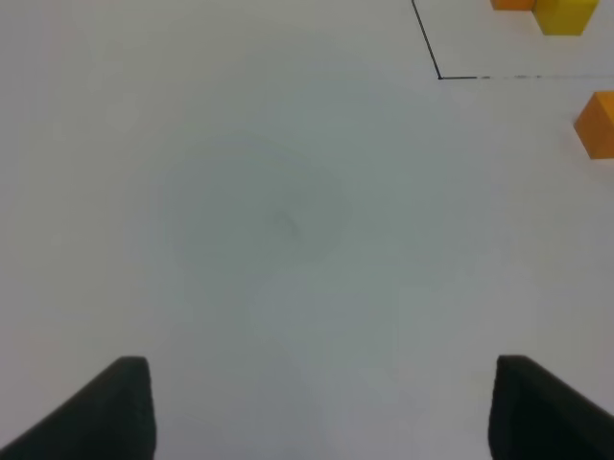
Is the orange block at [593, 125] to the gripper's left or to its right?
right
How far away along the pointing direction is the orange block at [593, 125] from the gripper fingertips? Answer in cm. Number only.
36.4
